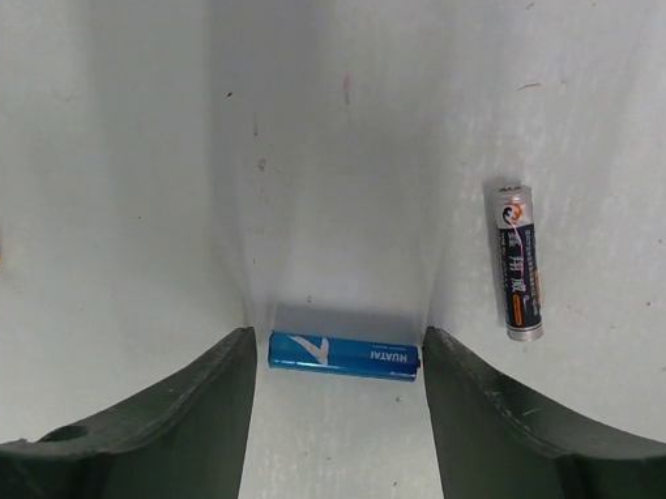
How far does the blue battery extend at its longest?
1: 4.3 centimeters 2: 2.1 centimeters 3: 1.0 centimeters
1
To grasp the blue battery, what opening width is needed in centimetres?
1.0 centimeters
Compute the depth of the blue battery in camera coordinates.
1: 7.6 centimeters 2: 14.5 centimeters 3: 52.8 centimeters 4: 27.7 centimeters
2
